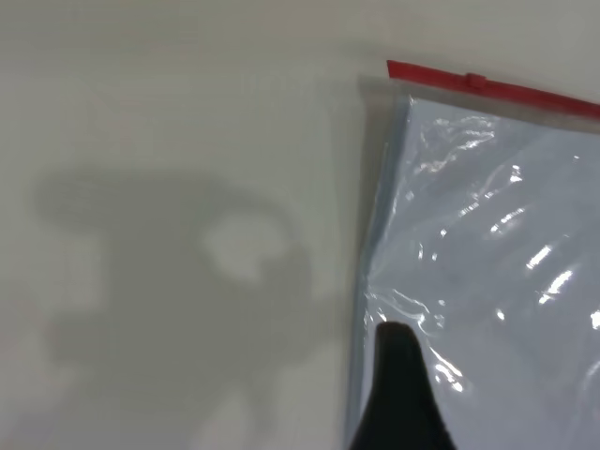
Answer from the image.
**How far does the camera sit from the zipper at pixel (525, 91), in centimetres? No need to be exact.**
approximately 36 cm

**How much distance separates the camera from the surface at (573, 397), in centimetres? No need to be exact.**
approximately 36 cm

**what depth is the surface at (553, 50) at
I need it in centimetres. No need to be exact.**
approximately 37 cm

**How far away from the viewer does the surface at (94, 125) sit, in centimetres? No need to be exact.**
approximately 30 cm

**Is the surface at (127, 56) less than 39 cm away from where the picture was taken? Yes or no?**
yes

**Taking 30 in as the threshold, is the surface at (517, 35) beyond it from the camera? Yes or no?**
no

